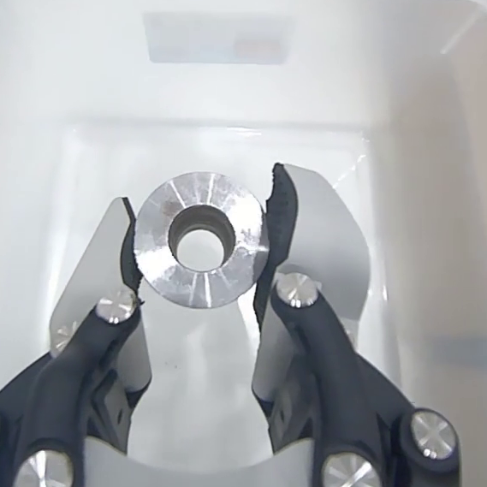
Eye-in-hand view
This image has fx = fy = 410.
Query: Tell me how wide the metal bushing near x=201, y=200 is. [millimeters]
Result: Something like 35 millimeters.
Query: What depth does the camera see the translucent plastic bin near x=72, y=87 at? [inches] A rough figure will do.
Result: Around 8 inches.
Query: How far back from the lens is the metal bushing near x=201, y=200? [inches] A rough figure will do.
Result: I'd estimate 4 inches.
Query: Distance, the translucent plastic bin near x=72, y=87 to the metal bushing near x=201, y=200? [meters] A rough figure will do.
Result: I'd say 0.12 meters.
